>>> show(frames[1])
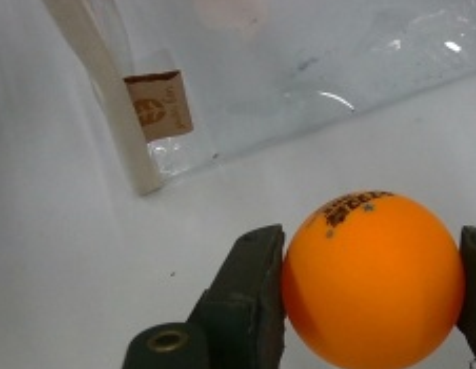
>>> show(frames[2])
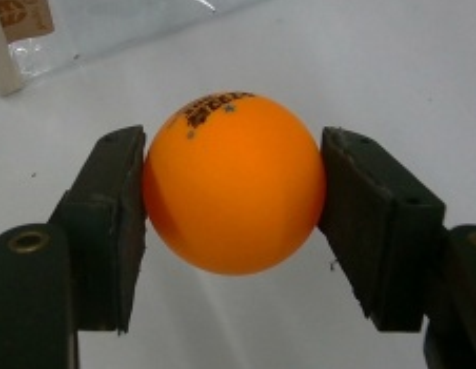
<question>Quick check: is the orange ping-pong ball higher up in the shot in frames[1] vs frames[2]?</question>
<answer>No</answer>
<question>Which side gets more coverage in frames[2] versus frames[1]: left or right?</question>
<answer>Right</answer>
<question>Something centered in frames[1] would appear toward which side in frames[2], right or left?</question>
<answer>Left</answer>
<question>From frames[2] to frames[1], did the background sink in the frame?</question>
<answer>Yes</answer>
